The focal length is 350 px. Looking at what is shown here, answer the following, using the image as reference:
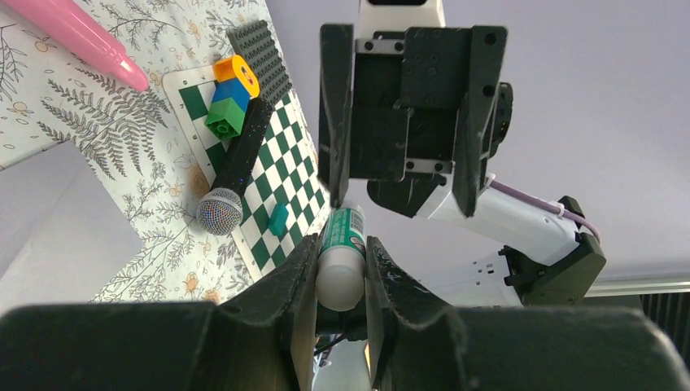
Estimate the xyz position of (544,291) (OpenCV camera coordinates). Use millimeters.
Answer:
(236, 110, 414)

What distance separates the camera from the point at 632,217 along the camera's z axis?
732 millimetres

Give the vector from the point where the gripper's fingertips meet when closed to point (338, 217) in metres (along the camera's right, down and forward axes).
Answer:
(-0.002, -0.010, 0.015)

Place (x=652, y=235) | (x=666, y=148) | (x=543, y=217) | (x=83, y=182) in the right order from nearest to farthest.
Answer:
(x=83, y=182) < (x=543, y=217) < (x=666, y=148) < (x=652, y=235)

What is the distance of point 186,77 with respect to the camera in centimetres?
41.8

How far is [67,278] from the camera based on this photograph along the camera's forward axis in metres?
0.26

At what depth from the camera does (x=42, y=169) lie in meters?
0.26

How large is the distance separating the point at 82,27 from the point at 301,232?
434mm

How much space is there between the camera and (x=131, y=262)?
314mm

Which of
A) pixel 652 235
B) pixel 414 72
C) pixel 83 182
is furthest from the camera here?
pixel 652 235

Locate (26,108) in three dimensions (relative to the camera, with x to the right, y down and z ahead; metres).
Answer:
(-0.235, -0.066, 0.255)

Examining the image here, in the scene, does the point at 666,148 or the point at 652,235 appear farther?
the point at 652,235

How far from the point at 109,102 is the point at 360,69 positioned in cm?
24.2

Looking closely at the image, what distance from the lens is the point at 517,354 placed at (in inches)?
1.20

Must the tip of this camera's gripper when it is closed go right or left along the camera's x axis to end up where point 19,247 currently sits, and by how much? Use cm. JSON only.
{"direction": "left", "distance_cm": 22.1}

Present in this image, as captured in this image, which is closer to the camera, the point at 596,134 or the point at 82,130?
the point at 82,130

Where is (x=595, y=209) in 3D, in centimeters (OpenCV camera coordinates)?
(52.9, 2.2, 73.7)

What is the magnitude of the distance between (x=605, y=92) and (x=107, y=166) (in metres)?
0.78

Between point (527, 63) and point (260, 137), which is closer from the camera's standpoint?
point (260, 137)

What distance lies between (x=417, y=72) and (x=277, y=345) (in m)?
0.20

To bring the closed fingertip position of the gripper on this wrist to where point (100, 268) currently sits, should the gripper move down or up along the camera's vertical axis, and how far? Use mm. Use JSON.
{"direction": "down", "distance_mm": 38}

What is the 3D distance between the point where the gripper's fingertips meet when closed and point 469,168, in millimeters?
75

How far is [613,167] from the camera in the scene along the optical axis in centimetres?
69.2

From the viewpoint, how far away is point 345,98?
0.670ft

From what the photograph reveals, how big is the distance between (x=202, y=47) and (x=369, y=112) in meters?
0.33

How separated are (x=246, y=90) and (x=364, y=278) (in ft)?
1.39

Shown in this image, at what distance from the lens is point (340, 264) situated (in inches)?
4.76
